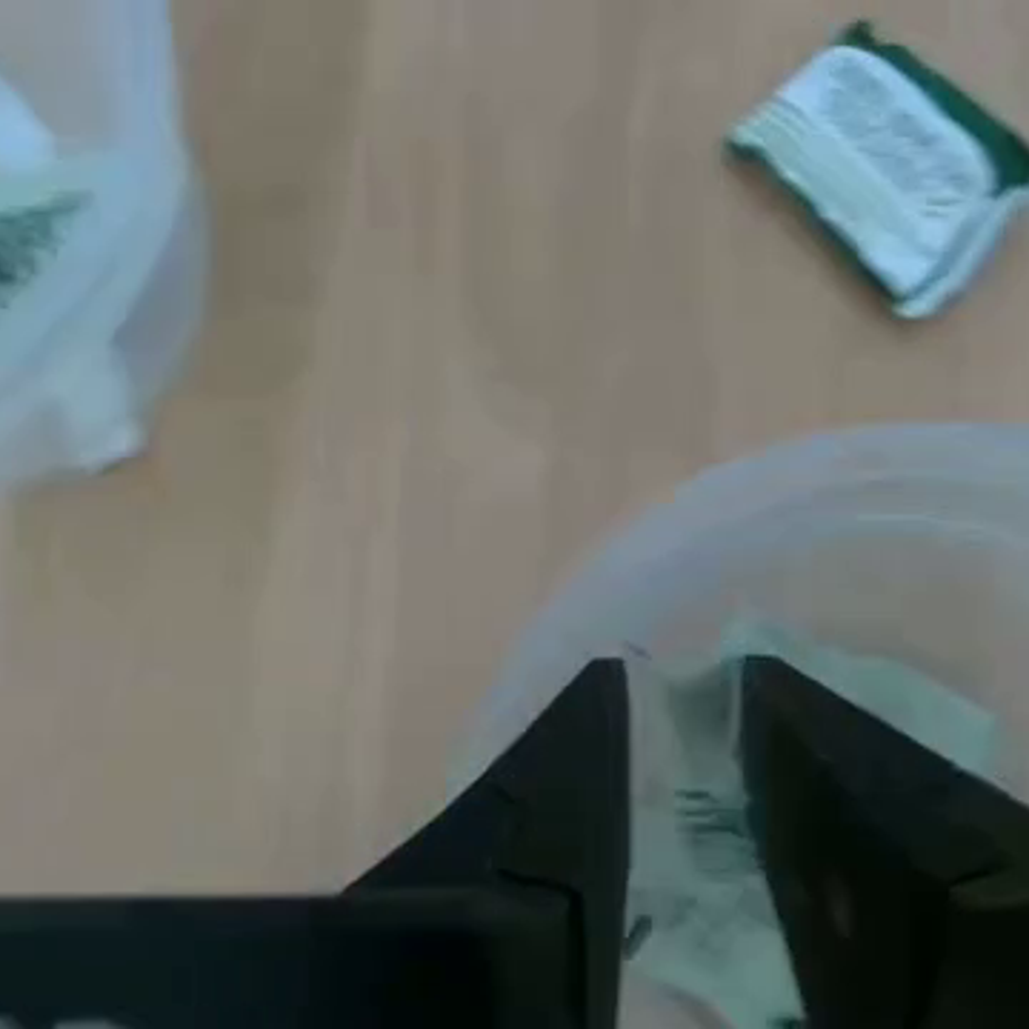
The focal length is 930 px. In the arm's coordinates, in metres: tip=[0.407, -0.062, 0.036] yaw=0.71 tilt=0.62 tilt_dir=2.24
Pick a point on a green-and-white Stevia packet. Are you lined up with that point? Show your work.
Green-and-white Stevia packet: at (687, 816)
Spot straight below the gripper: (647, 713)
Offset right in the image: about 0.006 m
Offset up in the image: about -0.016 m
Image right, in the arm's axes = (cos(yaw), sin(yaw)) = (cos(0.71), sin(0.71)) = (0.758, 0.652)
Image up, in the arm's axes = (-sin(yaw), cos(yaw)) = (-0.652, 0.758)
Move = offset right * image right + offset up * image up = 0.006 * (0.758, 0.652) + (-0.016) * (-0.652, 0.758) = (0.015, -0.008) m
Goal = tip + move = (0.407, -0.062) + (0.015, -0.008) = (0.422, -0.070) m
Distance to move = sqrt(0.015^2 + (-0.008)^2) = 0.017 m
Lined up (within 0.02 m)? 0.017 < 0.02, so yes
